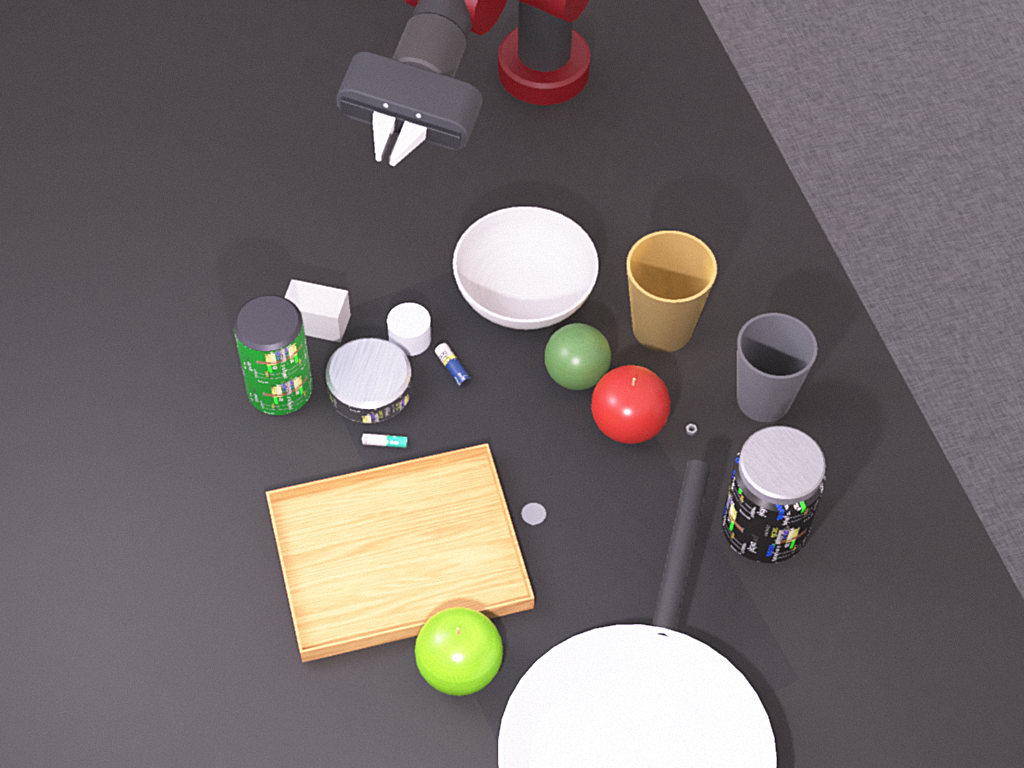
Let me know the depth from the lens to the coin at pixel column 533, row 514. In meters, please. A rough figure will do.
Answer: Approximately 1.7m
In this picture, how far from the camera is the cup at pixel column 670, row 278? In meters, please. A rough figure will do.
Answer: Approximately 1.8m
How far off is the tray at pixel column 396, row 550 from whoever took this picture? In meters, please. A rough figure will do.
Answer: Approximately 1.6m
